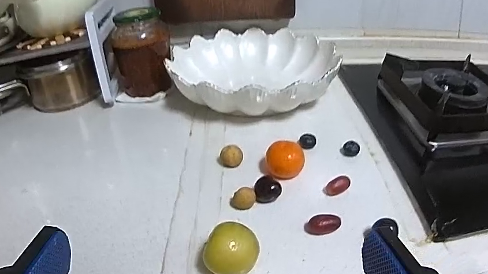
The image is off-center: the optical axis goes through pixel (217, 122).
Estimate the offset from the camera to the jar in centimeters, expressed along x right, y down, z forward. (-12.2, -12.3, 56.6)
What would the coordinates of the orange tangerine be in the camera's reference frame (x right, y down, z forward), in centimeters? (7.7, 3.5, 38.6)
Give three numbers, x, y, z, in centimeters: the position of the dark grape relative to the camera, with axes x right, y down, z forward. (5.4, 6.3, 36.2)
